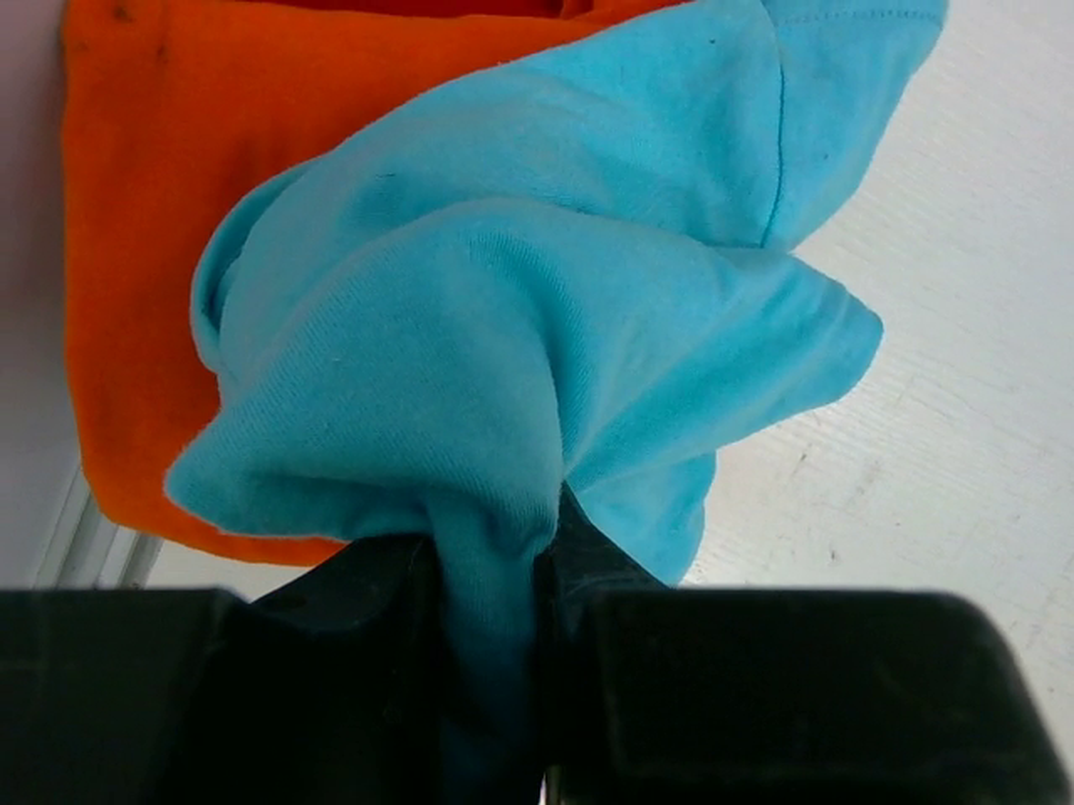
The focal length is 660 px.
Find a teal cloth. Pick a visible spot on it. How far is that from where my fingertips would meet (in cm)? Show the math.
Where the fingertips would meet: at (500, 483), depth ≈ 14.9 cm
Teal cloth: at (534, 285), depth ≈ 11.9 cm
Ahead = object depth - fingertip depth = 11.9 - 14.9 = -3.0 cm
Right of the fingertips ≈ 0.7 cm
Down from the fingertips ≈ -3.9 cm
Total distance = sqrt(ahead^2 + right^2 + down^2) = sqrt((-3.0)^2 + 0.7^2 + (-3.9)^2) = 5.0 cm
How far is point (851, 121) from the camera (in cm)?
18.3
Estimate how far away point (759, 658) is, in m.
0.03
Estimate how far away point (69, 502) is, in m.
0.28
